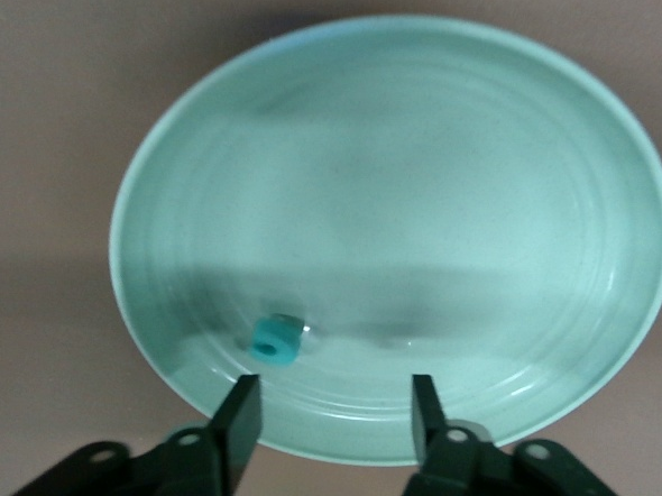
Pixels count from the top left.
Tell me the sideways offset of the green plate @ (471, 181) relative to the end effector.
5.0 cm right, more or less.
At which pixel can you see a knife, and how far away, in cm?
No knife in view, so I can't say.
